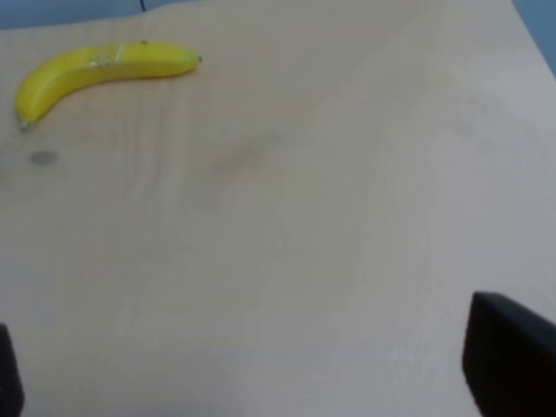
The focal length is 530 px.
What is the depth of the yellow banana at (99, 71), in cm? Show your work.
Actual size ≈ 16.6 cm
Endpoints: (17, 101), (177, 44)
Size in pixels = √((177 - 17)² + (101 - 44)²) = 170 px
Distance = focal length · actual size / size in pixels = 530 · 16.6 / 170 = 51.8 cm
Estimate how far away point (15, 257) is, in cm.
44.0
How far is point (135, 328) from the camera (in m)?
0.400
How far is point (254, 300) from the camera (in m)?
0.410
